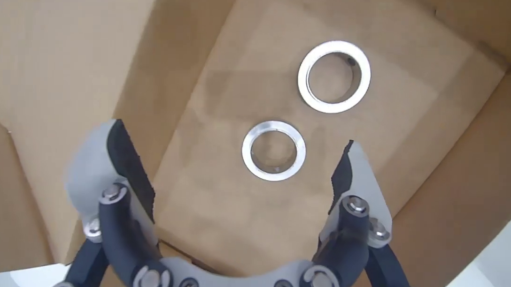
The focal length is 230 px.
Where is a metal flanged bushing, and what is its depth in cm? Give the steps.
Position in the image: (352, 53)
Edges: (298, 77), (370, 77)
Apparent size = 370 - 298 = 72 px
Real size ≈ 4.9 cm
Distance = focal length · real size / apparent size = 230 · 4.9 / 72 = 15.7 cm
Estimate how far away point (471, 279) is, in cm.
18.8
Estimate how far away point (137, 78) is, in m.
0.137
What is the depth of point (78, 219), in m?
0.163
